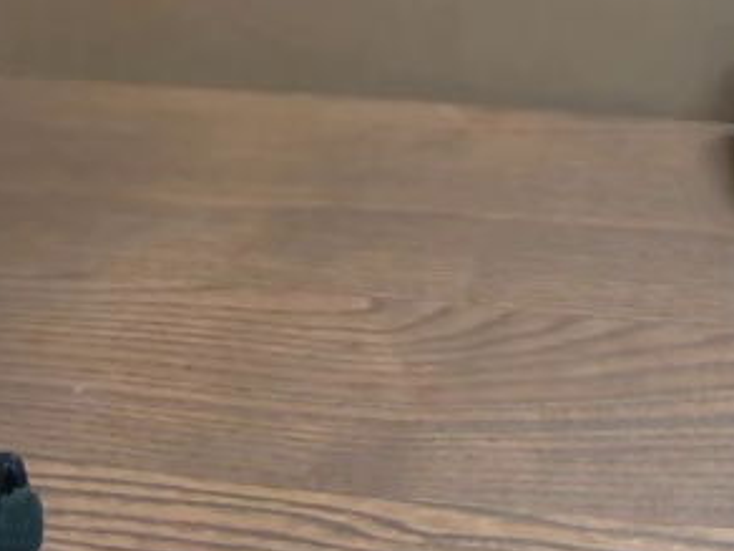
Prompt: what is distance of the surface at (3, 464) to the camera
(Unit: inches)
Response: 3.7 in

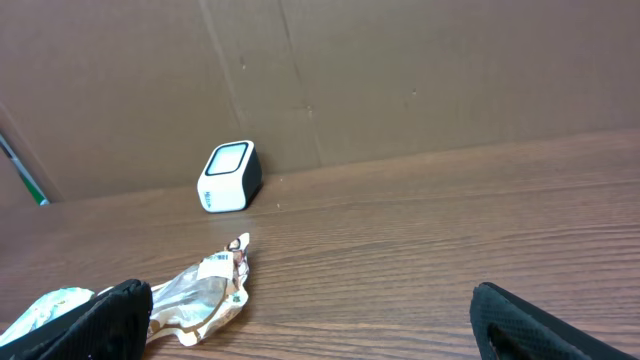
Prompt: what is distance of the surface at (606, 121) to the camera
(Unit: inches)
Response: 20.6 in

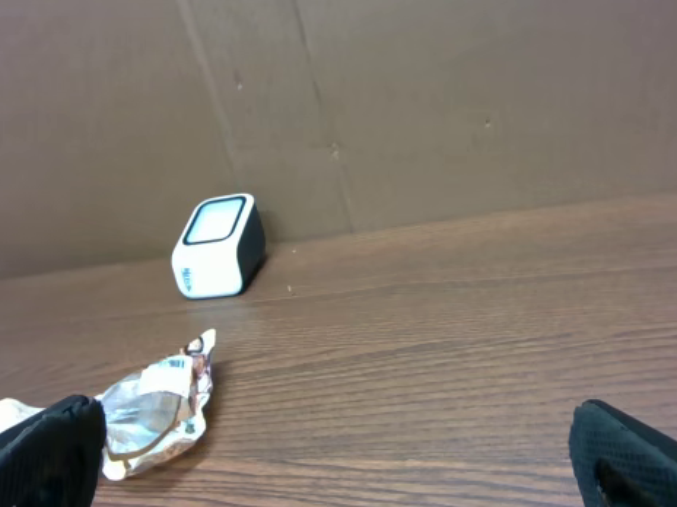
Prompt: what is distance of the surface at (206, 117) to the camera
(Unit: inches)
Response: 25.1 in

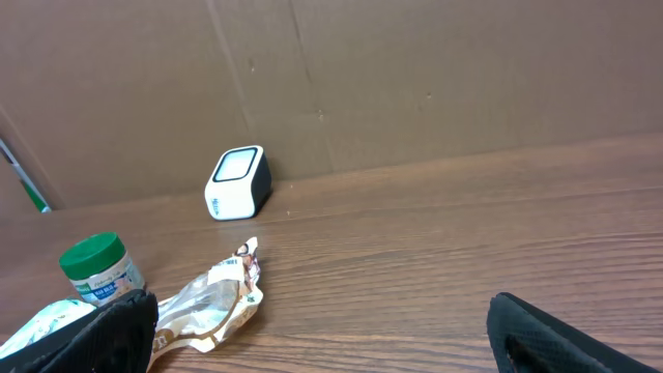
Prompt: what is distance of the surface at (528, 326) to the camera
(Unit: inches)
Response: 3.0 in

